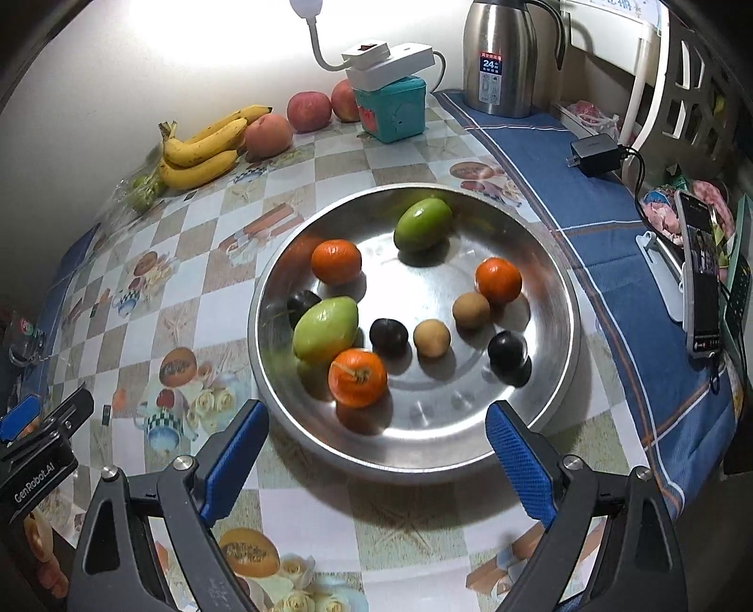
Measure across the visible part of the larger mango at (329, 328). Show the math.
Real span ≈ 5.4 cm
Endpoints: (294, 354), (358, 307)
Apparent span = sqrt((358 - 294)^2 + (354 - 307)^2) = 79 px
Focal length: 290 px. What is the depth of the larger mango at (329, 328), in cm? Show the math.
Depth = focal length * real span / apparent span = 290 * 5.4 / 79 = 19.8 cm
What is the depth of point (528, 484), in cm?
6.9
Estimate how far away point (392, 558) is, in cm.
13.8
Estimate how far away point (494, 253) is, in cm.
22.9
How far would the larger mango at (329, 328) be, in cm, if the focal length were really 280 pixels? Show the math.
Depth = focal length * real span / apparent span = 280 * 5.4 / 79 = 19.1 cm
